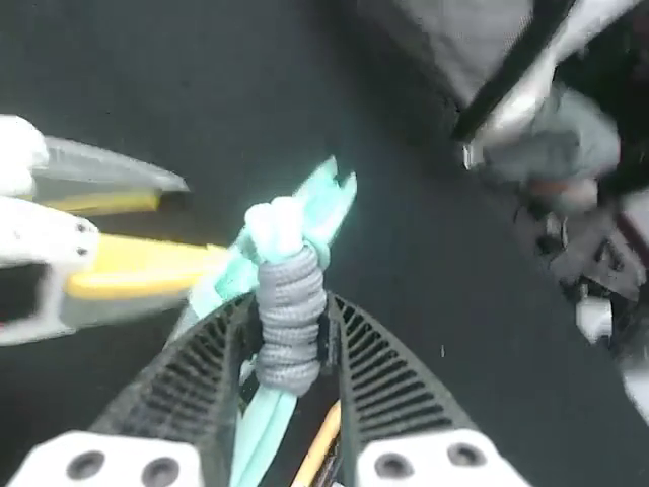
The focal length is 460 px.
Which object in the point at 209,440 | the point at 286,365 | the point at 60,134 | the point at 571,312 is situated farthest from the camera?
the point at 571,312

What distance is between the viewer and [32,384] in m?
0.31

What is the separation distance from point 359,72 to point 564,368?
38.1cm

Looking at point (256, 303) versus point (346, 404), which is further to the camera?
point (256, 303)

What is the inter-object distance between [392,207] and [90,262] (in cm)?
35.4

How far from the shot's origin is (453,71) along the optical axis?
2.288 feet

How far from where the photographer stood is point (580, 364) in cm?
47.5

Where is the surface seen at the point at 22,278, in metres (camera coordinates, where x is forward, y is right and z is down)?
(0.142, -0.091, 0.013)

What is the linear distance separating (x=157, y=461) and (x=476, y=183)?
0.50 meters

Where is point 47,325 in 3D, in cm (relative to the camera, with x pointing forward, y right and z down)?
(15.3, -9.0, 2.9)

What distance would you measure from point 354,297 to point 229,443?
1.064ft

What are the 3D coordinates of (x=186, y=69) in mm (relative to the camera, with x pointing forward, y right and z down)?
(444, -127, -160)

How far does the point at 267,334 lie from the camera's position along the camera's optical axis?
0.414 ft

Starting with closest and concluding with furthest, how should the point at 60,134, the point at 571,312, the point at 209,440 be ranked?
1. the point at 209,440
2. the point at 60,134
3. the point at 571,312

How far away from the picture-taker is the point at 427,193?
1.603ft

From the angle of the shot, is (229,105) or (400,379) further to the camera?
(229,105)

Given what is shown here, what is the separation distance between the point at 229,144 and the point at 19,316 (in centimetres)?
30.4

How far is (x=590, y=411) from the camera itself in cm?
45.9

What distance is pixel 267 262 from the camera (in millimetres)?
126

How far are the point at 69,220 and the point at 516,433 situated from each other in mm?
421

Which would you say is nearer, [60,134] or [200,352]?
[200,352]

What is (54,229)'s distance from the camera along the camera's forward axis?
0.468 ft

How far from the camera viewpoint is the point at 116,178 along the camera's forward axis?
0.668ft
